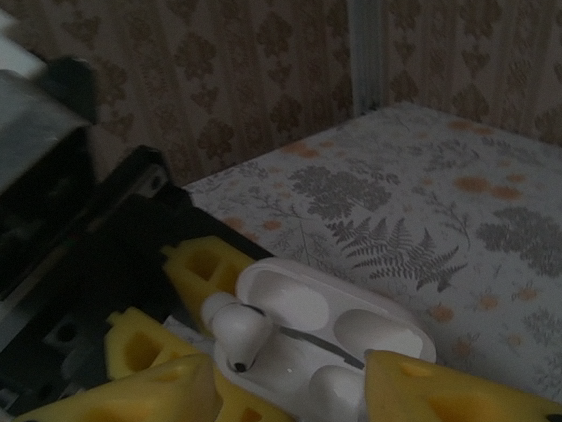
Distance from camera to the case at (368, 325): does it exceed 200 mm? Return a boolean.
False

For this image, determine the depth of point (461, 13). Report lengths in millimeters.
616 mm

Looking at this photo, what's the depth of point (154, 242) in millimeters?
141 mm

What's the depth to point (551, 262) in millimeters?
389 mm

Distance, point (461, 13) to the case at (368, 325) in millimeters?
642 mm

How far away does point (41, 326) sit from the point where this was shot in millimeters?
128 mm

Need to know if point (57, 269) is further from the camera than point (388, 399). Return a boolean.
True

